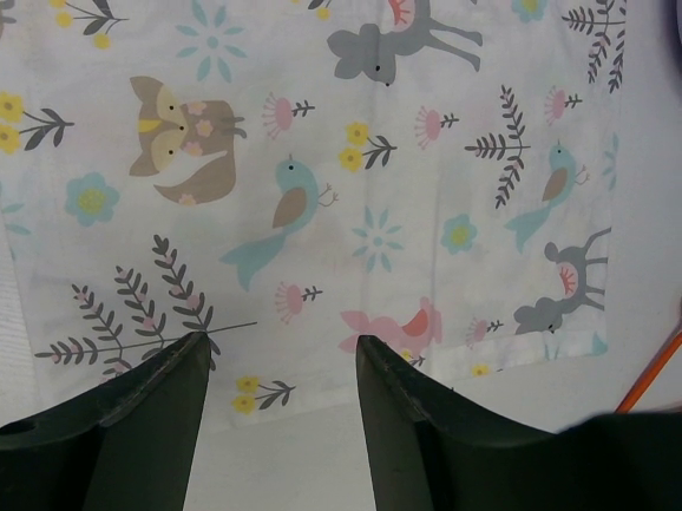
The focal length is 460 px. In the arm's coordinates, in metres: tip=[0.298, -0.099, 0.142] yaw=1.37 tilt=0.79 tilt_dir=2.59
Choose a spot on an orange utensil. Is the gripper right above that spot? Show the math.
Orange utensil: at (673, 342)
Spot straight below the gripper: (219, 288)
Offset right in the picture ≈ 0.383 m
Offset up in the picture ≈ -0.064 m
Picture right, in the arm's axes = (cos(yaw), sin(yaw)) = (cos(1.37), sin(1.37)) = (0.199, 0.980)
Picture up, in the arm's axes = (-sin(yaw), cos(yaw)) = (-0.980, 0.199)
Move = offset right · picture right + offset up · picture up = 0.383 · (0.199, 0.980) + (-0.064) · (-0.980, 0.199) = (0.139, 0.363) m
Target = tip + move = (0.298, -0.099) + (0.139, 0.363) = (0.437, 0.264) m
Length of the move = √(0.139² + 0.363²) = 0.389 m
Lined up (within 0.02 m)? 0.389 ≥ 0.02, so no
